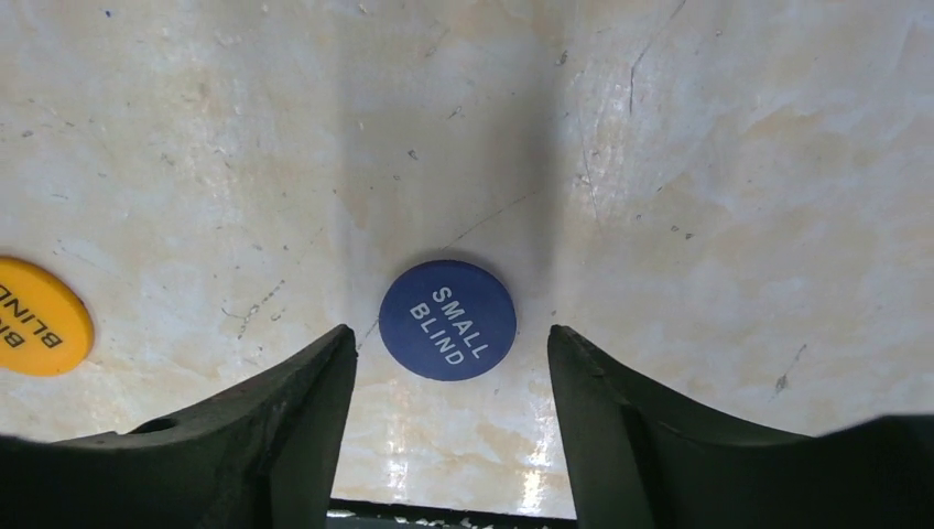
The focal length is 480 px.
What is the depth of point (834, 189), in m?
0.145
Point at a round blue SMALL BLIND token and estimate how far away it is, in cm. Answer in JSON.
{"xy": [445, 311], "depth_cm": 14.4}
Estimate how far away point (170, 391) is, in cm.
18.7
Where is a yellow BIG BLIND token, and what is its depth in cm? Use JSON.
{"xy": [46, 330], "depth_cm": 17.1}
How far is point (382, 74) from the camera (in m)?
0.134
